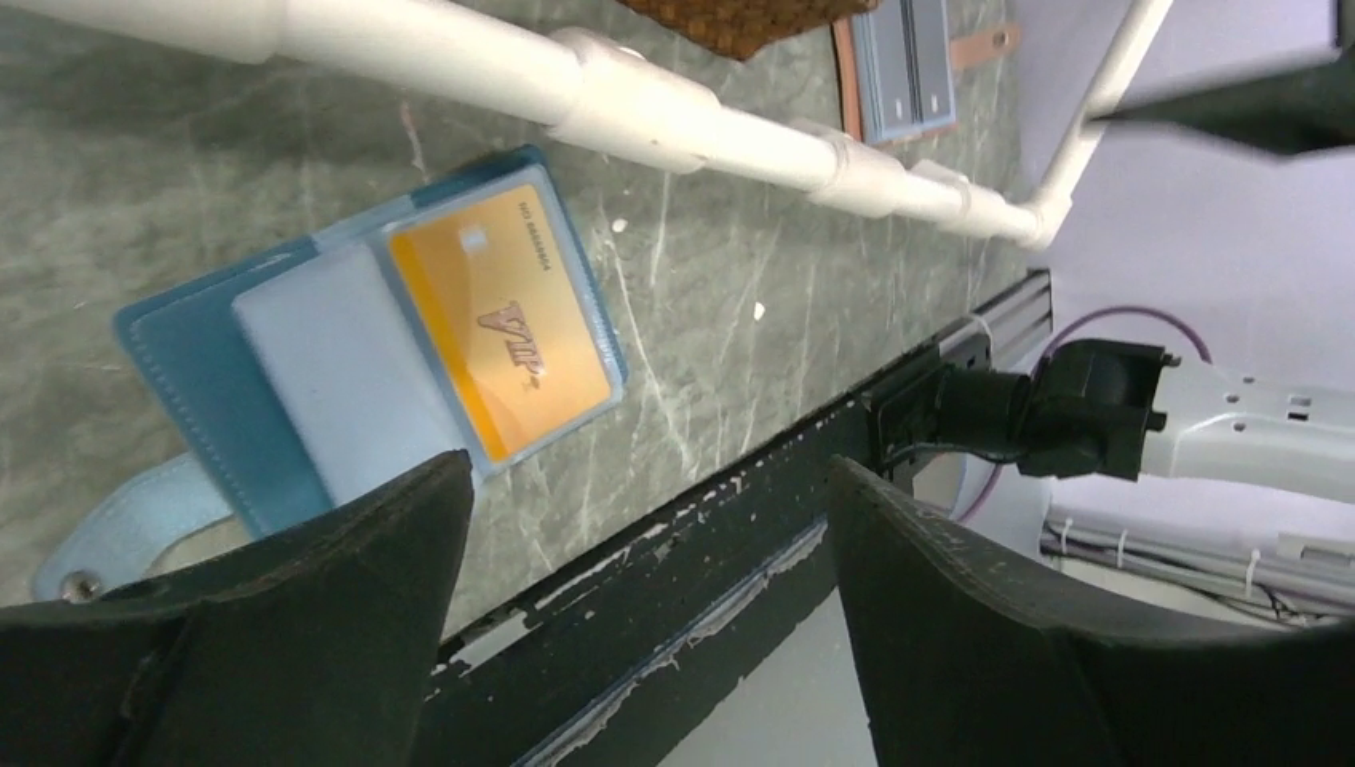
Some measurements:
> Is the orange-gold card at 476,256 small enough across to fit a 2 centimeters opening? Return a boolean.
False
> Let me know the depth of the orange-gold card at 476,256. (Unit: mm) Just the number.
232
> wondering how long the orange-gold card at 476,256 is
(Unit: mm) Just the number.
85
